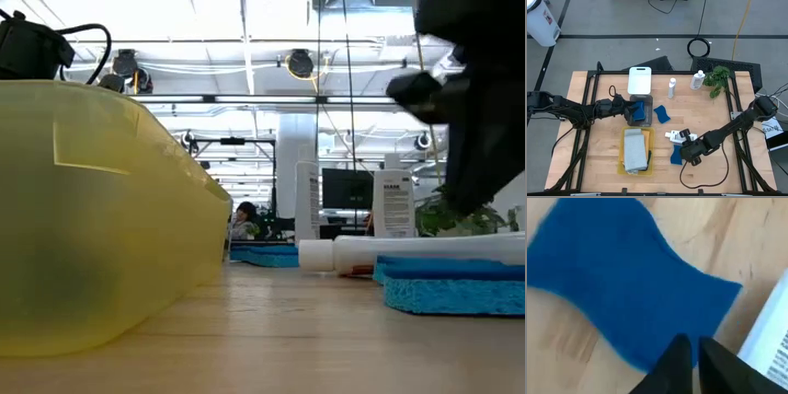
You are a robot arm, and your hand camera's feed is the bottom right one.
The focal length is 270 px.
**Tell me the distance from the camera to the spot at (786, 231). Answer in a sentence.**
It's 0.176 m away.

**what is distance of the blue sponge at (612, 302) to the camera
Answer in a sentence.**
It's roughly 0.146 m from the lens.

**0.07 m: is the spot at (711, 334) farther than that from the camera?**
yes

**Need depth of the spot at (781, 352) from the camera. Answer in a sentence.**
It's 0.132 m away.

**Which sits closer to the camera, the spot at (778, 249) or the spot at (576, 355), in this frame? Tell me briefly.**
The spot at (576, 355), by the look of it.

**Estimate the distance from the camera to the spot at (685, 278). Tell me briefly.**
Estimated at 0.155 m.

